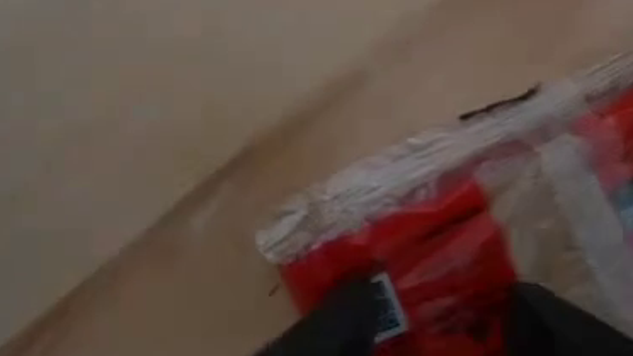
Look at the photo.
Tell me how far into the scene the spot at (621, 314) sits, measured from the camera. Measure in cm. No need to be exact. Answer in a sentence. The camera's distance to the spot at (621, 314) comes out to 9 centimetres.
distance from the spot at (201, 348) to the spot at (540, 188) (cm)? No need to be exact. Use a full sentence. The vector from the spot at (201, 348) to the spot at (540, 188) has a length of 6 centimetres.
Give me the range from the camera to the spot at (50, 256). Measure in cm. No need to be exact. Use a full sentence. In this image, the depth of the spot at (50, 256) is roughly 9 centimetres.
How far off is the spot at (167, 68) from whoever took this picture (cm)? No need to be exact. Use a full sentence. From the viewpoint of this photo, the spot at (167, 68) is 9 centimetres away.
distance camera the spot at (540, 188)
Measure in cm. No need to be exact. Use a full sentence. Measured from the camera, the spot at (540, 188) is 9 centimetres away.
